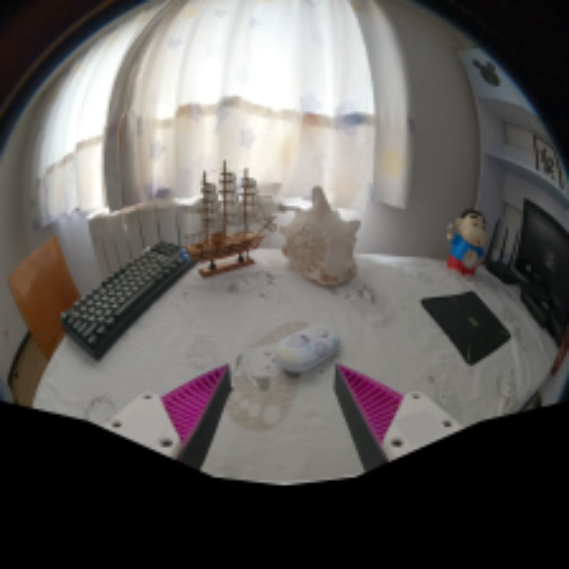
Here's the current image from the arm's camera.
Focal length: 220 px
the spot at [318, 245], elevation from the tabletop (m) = 0.074
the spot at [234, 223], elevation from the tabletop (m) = 0.106
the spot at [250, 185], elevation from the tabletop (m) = 0.186
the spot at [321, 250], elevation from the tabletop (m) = 0.067
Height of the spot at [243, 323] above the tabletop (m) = 0.000
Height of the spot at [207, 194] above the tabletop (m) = 0.177
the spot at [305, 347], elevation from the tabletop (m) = 0.025
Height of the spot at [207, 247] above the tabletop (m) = 0.067
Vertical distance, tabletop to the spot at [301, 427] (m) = 0.000
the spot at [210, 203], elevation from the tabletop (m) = 0.159
